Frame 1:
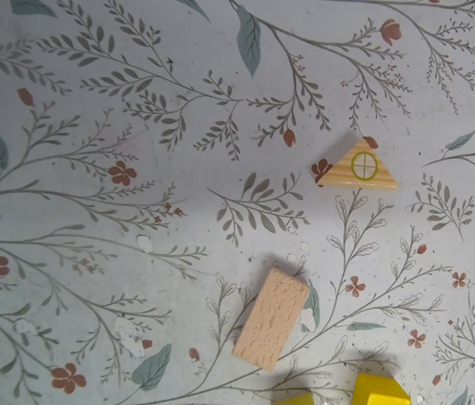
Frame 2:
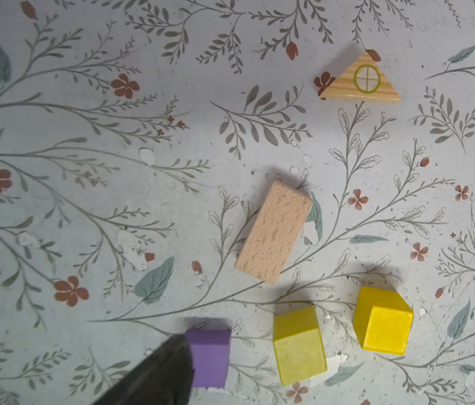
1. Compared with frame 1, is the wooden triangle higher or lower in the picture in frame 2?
higher
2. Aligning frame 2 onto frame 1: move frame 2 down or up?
down
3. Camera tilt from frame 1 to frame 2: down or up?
down
